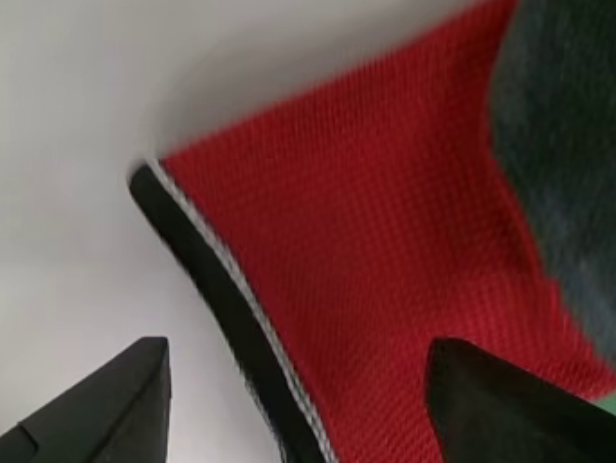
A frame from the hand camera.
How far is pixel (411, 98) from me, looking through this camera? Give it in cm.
approximately 11.8 centimeters

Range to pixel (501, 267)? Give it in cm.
approximately 12.2 centimeters

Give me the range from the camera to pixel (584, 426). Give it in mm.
approximately 77 millimeters

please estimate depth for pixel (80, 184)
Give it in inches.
approximately 4.9 inches

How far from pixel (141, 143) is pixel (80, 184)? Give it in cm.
approximately 1.4 centimeters

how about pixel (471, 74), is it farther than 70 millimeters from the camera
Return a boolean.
true

